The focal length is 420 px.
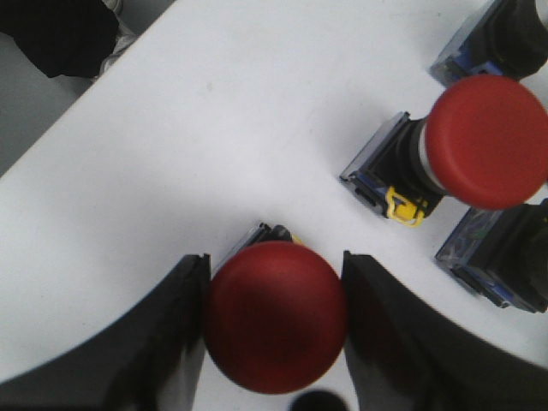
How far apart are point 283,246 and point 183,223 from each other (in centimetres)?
7.6

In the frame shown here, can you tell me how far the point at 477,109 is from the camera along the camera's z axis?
0.115 m

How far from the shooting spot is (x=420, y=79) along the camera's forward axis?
19.4 cm

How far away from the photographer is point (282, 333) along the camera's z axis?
10.6 cm

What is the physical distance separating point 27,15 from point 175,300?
67.1 cm

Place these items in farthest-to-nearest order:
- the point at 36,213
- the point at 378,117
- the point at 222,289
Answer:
the point at 378,117 > the point at 36,213 > the point at 222,289

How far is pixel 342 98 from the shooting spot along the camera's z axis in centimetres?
18.9

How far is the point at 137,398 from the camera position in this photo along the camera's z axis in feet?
0.212

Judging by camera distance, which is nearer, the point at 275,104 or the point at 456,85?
the point at 456,85

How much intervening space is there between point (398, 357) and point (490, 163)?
62mm

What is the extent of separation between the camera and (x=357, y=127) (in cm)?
19.0

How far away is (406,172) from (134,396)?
11.0 centimetres

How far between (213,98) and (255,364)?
0.115m

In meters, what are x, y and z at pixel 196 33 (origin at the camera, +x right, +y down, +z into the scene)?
(-0.034, -0.066, 0.182)

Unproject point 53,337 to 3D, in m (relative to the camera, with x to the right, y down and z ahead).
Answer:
(-0.088, 0.060, 0.169)

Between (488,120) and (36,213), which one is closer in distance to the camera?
(488,120)

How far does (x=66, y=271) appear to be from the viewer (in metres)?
0.171

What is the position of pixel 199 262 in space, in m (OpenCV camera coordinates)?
(-0.021, 0.021, 0.115)

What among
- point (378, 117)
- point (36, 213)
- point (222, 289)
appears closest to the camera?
point (222, 289)

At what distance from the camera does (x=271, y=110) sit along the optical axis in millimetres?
185

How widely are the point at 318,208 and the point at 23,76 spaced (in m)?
0.874

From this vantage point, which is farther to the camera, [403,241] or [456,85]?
[403,241]

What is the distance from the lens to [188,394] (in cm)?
10.0
